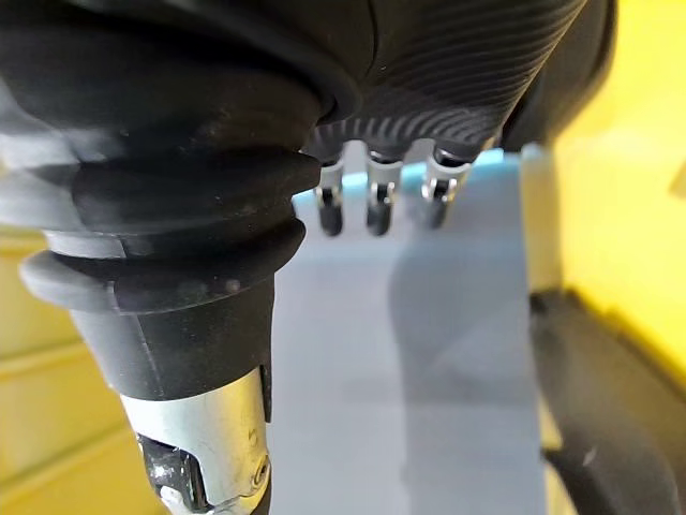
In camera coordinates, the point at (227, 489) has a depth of 10.8 cm.
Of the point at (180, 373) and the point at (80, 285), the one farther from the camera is the point at (180, 373).
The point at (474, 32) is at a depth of 6.9 cm.
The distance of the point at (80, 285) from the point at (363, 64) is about 7.3 cm.
